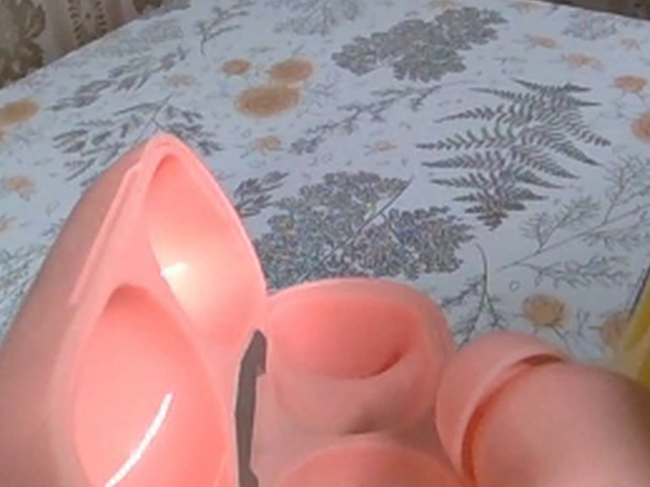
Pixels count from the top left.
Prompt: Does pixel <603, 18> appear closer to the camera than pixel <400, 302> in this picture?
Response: no

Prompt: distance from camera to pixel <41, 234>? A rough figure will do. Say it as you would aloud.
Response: fifty-one centimetres

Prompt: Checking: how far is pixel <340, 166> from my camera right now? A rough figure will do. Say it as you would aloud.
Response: fifty-four centimetres

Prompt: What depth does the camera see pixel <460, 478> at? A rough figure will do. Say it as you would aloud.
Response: eight centimetres

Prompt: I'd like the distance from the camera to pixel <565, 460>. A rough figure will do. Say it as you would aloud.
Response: seven centimetres

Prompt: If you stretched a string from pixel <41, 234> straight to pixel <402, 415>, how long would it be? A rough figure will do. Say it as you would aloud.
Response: forty-four centimetres

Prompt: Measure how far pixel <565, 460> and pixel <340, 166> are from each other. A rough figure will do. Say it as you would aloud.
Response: forty-seven centimetres

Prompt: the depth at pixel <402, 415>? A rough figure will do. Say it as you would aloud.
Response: nine centimetres

